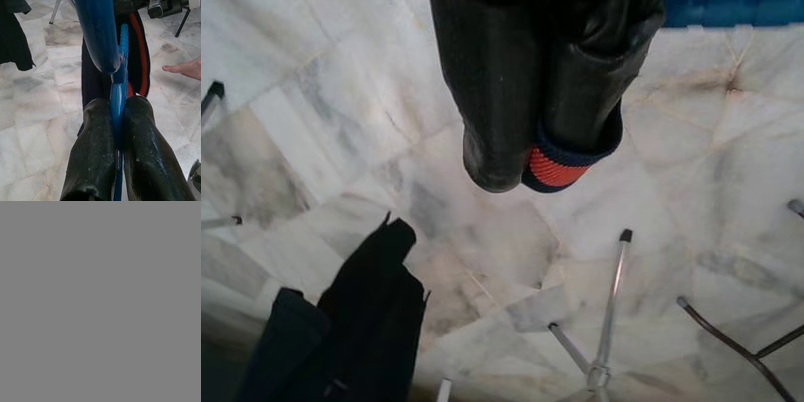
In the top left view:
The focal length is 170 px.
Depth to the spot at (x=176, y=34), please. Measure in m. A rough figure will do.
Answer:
Roughly 1.22 m from the viewpoint.
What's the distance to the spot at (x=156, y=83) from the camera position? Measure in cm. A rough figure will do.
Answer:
The camera is 100 cm from the spot at (x=156, y=83).
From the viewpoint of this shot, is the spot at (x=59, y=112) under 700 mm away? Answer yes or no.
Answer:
No
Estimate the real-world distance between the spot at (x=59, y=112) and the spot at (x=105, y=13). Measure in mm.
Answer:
I'd say 888 mm.
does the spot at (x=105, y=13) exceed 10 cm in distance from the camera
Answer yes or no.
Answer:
No
